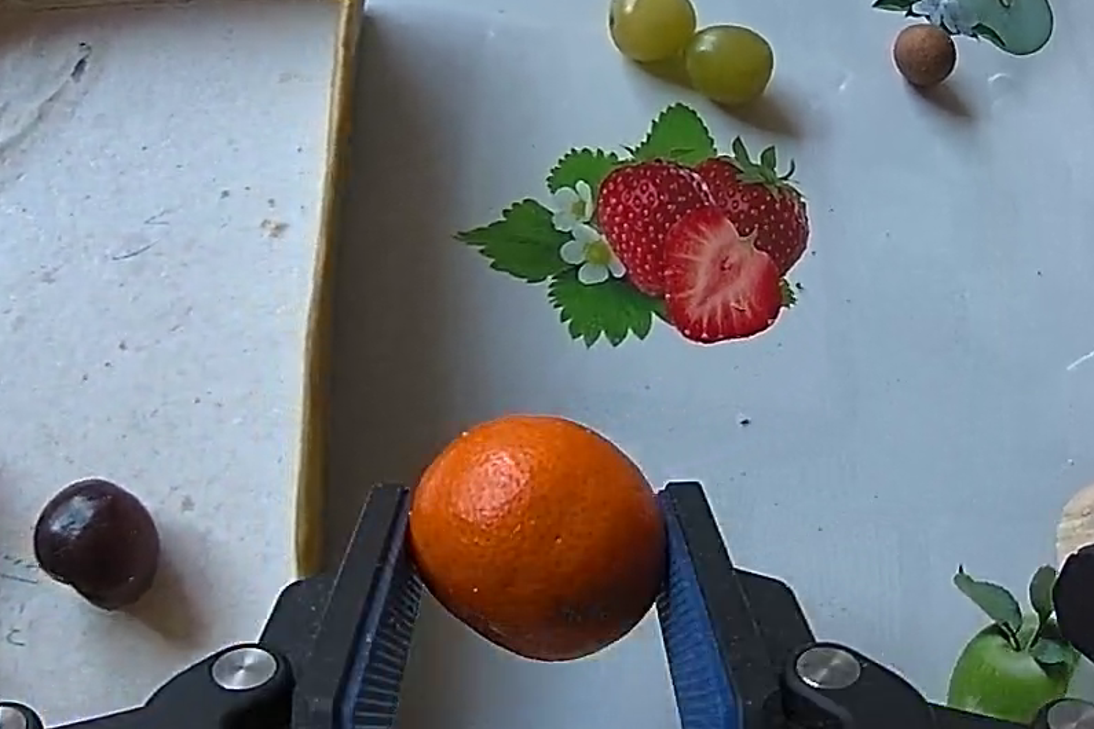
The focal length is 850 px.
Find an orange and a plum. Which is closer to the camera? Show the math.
Orange: at (535, 557), depth ≈ 10.1 cm
Plum: at (98, 543), depth ≈ 15.3 cm
Compare the depths: 10.1 < 15.3
Closer to the camera: orange
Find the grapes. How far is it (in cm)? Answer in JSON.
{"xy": [702, 51], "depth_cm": 23.7}
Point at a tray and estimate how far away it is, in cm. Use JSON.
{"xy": [54, 213], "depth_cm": 20.8}
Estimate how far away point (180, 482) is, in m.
0.181
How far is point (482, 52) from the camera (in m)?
0.247
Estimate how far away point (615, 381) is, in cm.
20.7
